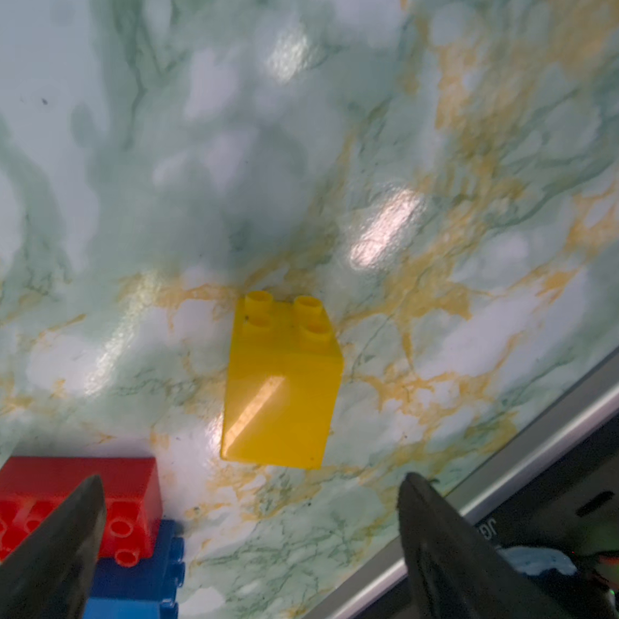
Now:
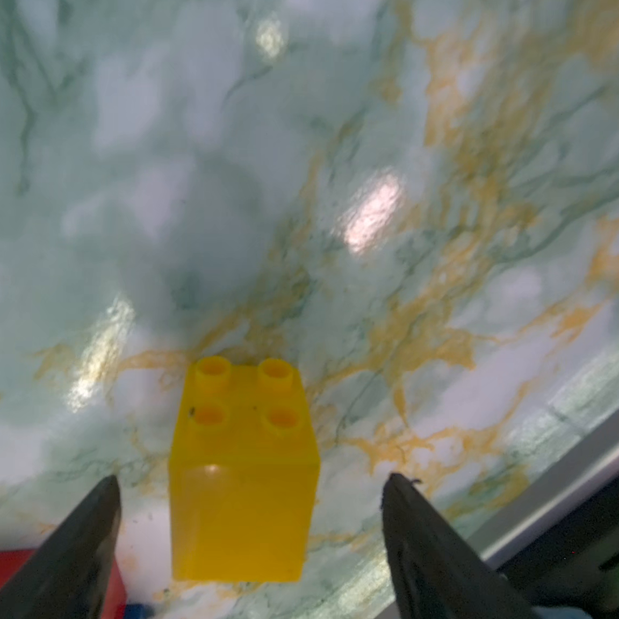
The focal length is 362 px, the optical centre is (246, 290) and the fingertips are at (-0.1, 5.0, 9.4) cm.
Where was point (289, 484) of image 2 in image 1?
[319, 381]
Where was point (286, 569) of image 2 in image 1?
[311, 457]
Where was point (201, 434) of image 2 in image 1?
[254, 333]
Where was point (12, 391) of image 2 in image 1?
[95, 312]
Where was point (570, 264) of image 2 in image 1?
[551, 232]
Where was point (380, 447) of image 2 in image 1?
[389, 385]
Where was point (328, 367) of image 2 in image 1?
[349, 309]
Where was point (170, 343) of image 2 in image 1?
[224, 279]
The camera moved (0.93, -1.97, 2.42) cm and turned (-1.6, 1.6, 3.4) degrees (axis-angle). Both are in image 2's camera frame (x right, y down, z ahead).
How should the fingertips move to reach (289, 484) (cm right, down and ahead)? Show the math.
Same point in image 1: (319, 381)
Lens distortion: small
Corrected for the turn = (319, 381) rotated by (1.6, -1.6, -3.4) degrees = (313, 366)
Parallax in y = 366 - 484 = -118 px
Pixels from centre = 366 - 290 = 76 px
Depth = (focal length * move down - pixels from centre * move ahead) / parallax = (362 * (-1.97) - 76 * 2.42) / (-118) = (-713.14 - 183.92) / (-118) = -897.06 / (-118) = 7.6 cm
Right of the camera ≈ 0.9 cm
Down from the camera ≈ 3.8 cm
From the fingertips = (right, down, depth) - fingertips = (0.9, 3.8, 7.6) - (-0.1, 5.0, 9.4) = (1.0, -1.2, -1.8) cm
Between the fingers? no
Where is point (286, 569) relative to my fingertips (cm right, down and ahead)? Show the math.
Same point in image 1: (311, 457)
Lens distortion: small
Corrected for the turn = (311, 457) rotated by (1.6, -1.6, -3.4) degrees = (309, 440)
Parallax in y = 440 - 569 = -129 px
Pixels from centre = 440 - 290 = 150 px
Depth = (focal length * move down - pixels from centre * move ahead) / parallax = (362 * (-1.97) - 150 * 2.42) / (-129) = (-713.14 - 363) / (-129) = -1076.14 / (-129) = 8.3 cm
Right of the camera ≈ 0.9 cm
Down from the camera ≈ 6.0 cm
From the fingertips = (right, down, depth) - fingertips = (0.9, 6.0, 8.3) - (-0.1, 5.0, 9.4) = (1.0, 1.0, -1.1) cm
Between the fingers? yes
